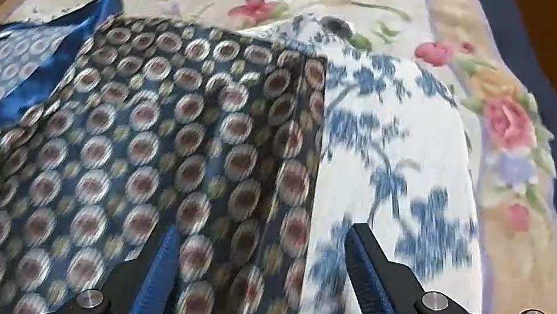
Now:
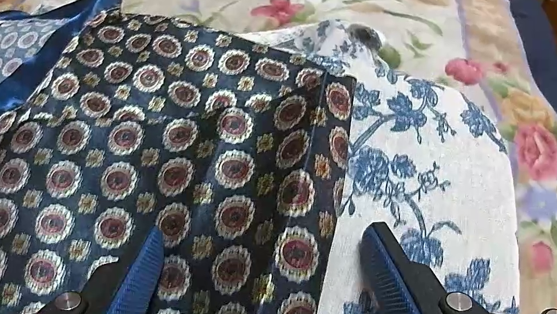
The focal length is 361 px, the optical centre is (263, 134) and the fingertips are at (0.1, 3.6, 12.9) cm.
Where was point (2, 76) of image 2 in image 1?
[20, 78]
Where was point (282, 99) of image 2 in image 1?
[269, 74]
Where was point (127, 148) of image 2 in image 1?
[148, 122]
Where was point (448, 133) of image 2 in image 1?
[405, 95]
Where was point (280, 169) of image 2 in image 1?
[272, 125]
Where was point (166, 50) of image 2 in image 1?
[168, 46]
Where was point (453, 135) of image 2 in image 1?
[409, 97]
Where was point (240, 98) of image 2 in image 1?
[235, 77]
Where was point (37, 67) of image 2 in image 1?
[54, 68]
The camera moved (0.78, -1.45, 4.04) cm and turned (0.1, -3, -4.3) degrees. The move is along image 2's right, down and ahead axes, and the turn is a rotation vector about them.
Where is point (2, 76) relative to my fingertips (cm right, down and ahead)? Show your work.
Same point in image 1: (20, 78)
Lens distortion: too large to triangulate
Depth ≈ 17.3 cm
Right of the camera ≈ -15.7 cm
Down from the camera ≈ -3.5 cm
Offset = (right, down, depth) − fingertips = (-15.7, -3.5, 17.3) − (0.1, 3.6, 12.9) = (-15.8, -7.1, 4.4) cm
Would closing now pinch that exact spot? no
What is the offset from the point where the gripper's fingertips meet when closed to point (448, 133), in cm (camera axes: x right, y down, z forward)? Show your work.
Same point in image 1: (405, 95)
Lens distortion: large, but it mostly cancels out here
Corrected for the turn = (405, 95) rotated by (-0.1, 3, 4.3) degrees = (430, 106)
Shift in y = 106 − 133 = -27 px
Pixels from centre = 106 − 134 = -28 px
Depth = (focal length × move down − pixels from centre × move ahead) / shift = (361 × (-1.45) − (-28) × 4.04) / (-27) = (-523.45 − (-113.12)) / (-27) = -410.33 / (-27) = 15.2 cm
Right of the camera ≈ 8.6 cm
Down from the camera ≈ 0.0 cm
Offset = (right, down, depth) − fingertips = (8.6, 0.0, 15.2) − (0.1, 3.6, 12.9) = (8.5, -3.6, 2.3) cm
Would closing now pinch that exact spot? no
